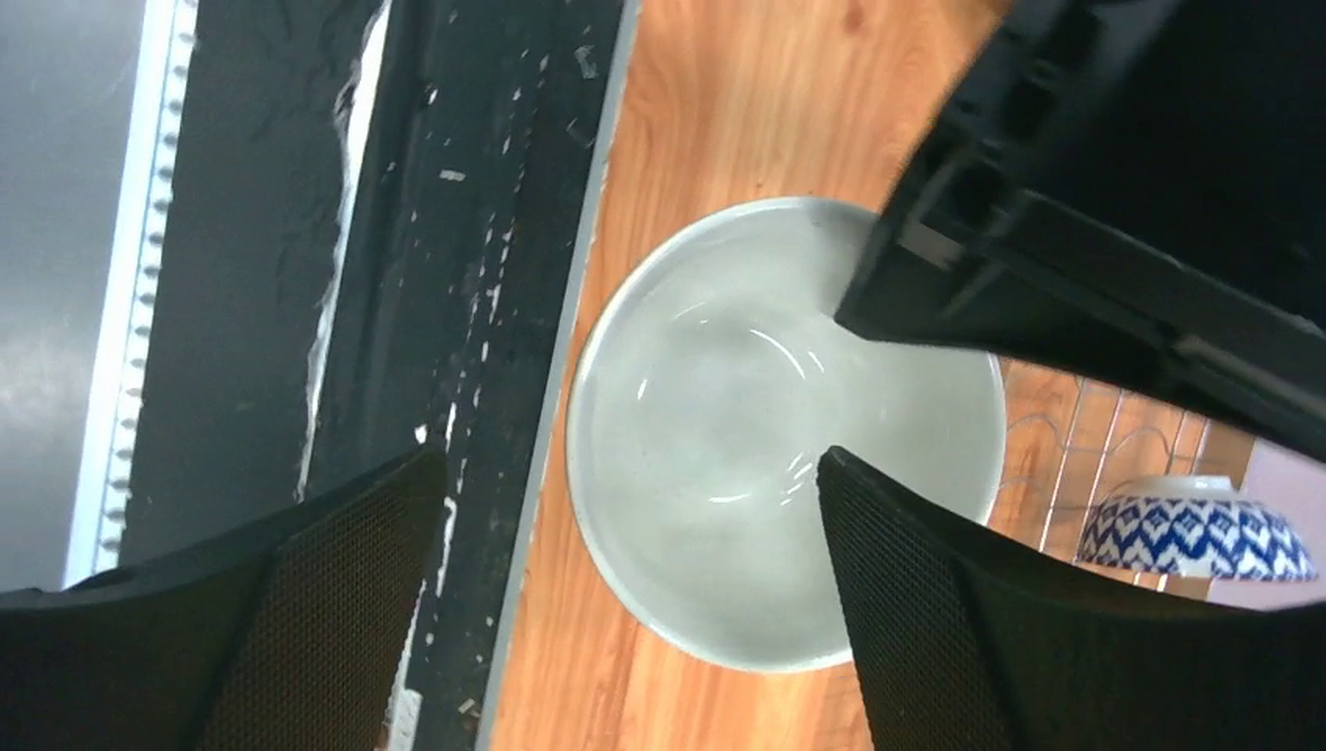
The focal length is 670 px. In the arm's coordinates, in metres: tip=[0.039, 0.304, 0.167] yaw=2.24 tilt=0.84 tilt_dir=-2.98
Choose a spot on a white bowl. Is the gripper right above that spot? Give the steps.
White bowl: pixel (724, 384)
Going straight down, the gripper lands at: (585, 434)
Offset right in the image ≈ 0.050 m
Offset up in the image ≈ 0.007 m
Image right, in the arm's axes = (cos(yaw), sin(yaw)) = (cos(2.24), sin(2.24)) = (-0.620, 0.784)
Image up, in the arm's axes = (-sin(yaw), cos(yaw)) = (-0.784, -0.620)
Move = offset right · image right + offset up · image up = 0.050 · (-0.620, 0.784) + 0.007 · (-0.784, -0.620) = (-0.036, 0.035) m
Target = tip + move = (0.039, 0.304) + (-0.036, 0.035) = (0.003, 0.339) m
Length of the move = √((-0.036)² + 0.035²) = 0.050 m
Lined up (within 0.02 m)? 0.050 ≥ 0.02, so no
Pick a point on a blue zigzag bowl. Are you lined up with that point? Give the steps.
Blue zigzag bowl: pixel (1176, 524)
Going straight down, the gripper lands at: (585, 434)
Offset right in the image ≈ 0.373 m
Offset up in the image ≈ -0.105 m
Image right, in the arm's axes = (cos(yaw), sin(yaw)) = (cos(2.24), sin(2.24)) = (-0.620, 0.784)
Image up, in the arm's axes = (-sin(yaw), cos(yaw)) = (-0.784, -0.620)
Move = offset right · image right + offset up · image up = 0.373 · (-0.620, 0.784) + (-0.105) · (-0.784, -0.620) = (-0.149, 0.358) m
Target = tip + move = (0.039, 0.304) + (-0.149, 0.358) = (-0.110, 0.662) m
Length of the move = √((-0.149)² + 0.358²) = 0.388 m
Lined up (within 0.02 m)? 0.388 ≥ 0.02, so no
